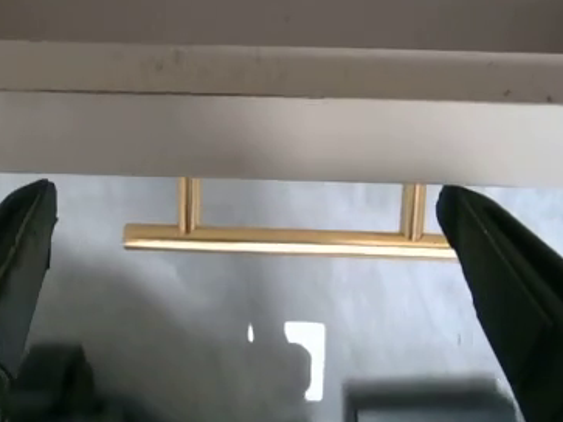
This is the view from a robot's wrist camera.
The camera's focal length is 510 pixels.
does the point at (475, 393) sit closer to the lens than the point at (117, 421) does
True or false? false
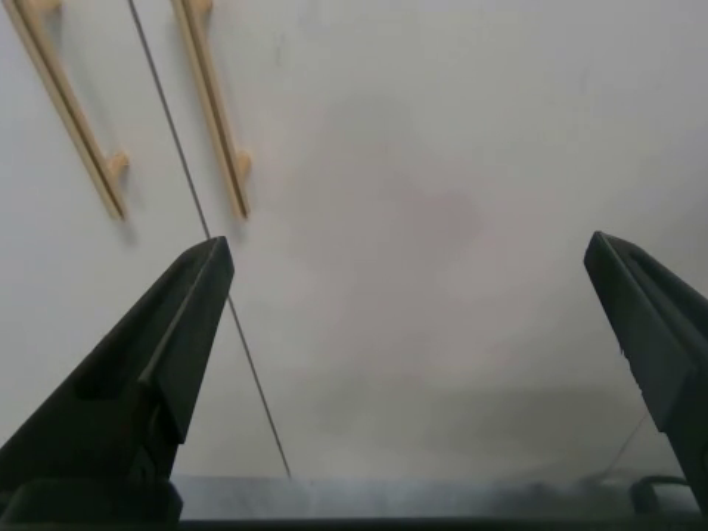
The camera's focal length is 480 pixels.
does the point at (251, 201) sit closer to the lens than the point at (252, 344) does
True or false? true
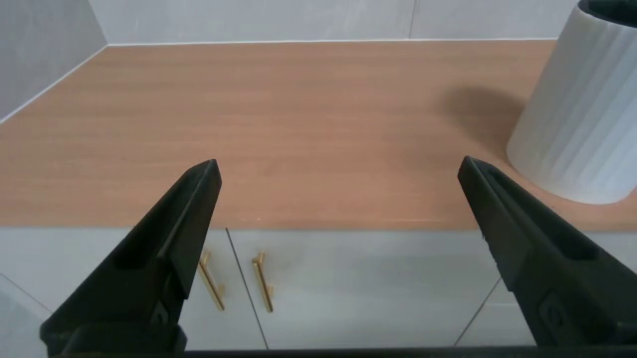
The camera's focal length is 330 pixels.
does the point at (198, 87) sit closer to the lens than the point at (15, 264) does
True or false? false
